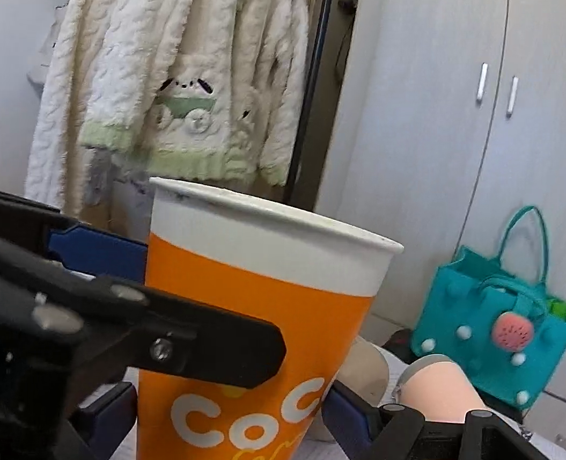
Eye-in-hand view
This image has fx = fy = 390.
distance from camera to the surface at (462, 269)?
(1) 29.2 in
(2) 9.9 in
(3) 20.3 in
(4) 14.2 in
(1) 29.2 in
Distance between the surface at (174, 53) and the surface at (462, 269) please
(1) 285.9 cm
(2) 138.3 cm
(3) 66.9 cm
(3) 66.9 cm
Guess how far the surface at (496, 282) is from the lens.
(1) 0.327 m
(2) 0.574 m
(2) 0.574 m
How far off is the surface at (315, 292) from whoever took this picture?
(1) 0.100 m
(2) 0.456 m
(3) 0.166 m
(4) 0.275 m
(1) 0.100 m
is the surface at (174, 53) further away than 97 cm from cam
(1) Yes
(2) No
(2) No
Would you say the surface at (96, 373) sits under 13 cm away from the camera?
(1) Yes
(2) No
(1) Yes
